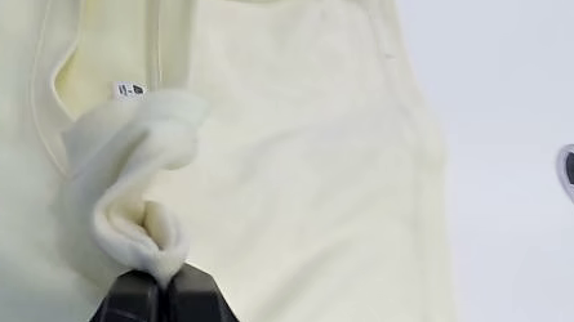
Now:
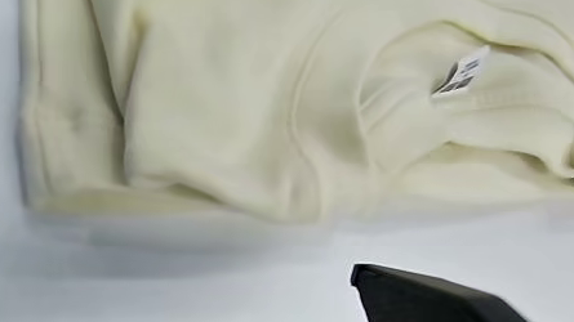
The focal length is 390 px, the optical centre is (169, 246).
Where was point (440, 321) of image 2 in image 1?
on the gripper
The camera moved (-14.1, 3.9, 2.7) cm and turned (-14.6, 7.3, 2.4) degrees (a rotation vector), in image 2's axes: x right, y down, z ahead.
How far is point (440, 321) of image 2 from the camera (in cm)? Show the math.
Match in image 1: it moves with the camera, so can't triangulate
Depth ≈ 6.8 cm
